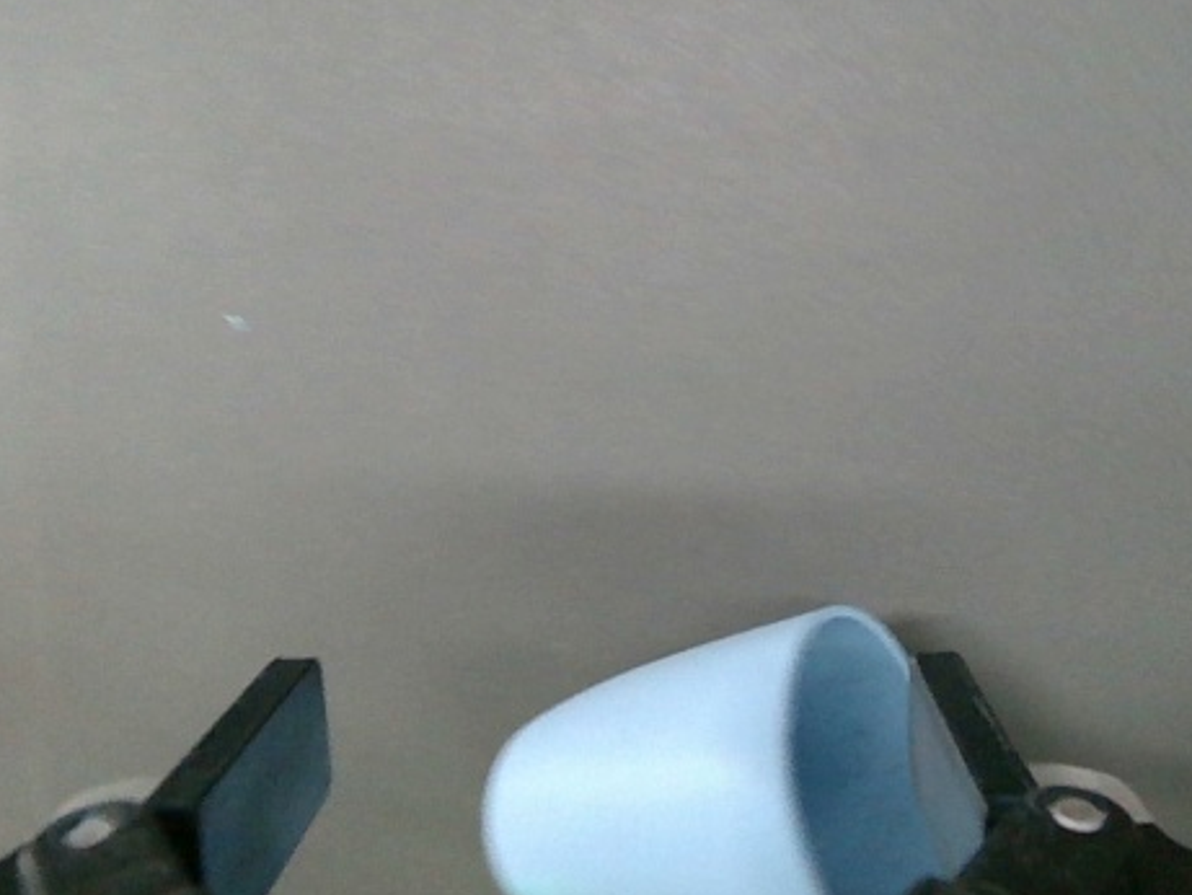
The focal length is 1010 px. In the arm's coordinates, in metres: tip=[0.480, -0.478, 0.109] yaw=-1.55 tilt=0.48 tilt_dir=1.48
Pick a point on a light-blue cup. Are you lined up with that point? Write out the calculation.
Light-blue cup: pixel (756, 790)
Where the gripper would land: (856, 551)
Error right in the image ~ 0.004 m
Error up in the image ~ -0.030 m
Image right, in the arm's axes = (cos(yaw), sin(yaw)) = (cos(-1.55), sin(-1.55)) = (0.021, -1.000)
Image up, in the arm's axes = (-sin(yaw), cos(yaw)) = (1.000, 0.021)
Move = error right * image right + error up * image up = 0.004 * (0.021, -1.000) + (-0.030) * (1.000, 0.021) = (-0.030, -0.005) m
Target = tip + move = (0.480, -0.478) + (-0.030, -0.005) = (0.450, -0.483) m
Distance to move = sqrt((-0.030)**2 + (-0.005)**2) = 0.030 m
Lined up (within 0.02 m)? 0.030 >= 0.02, so no
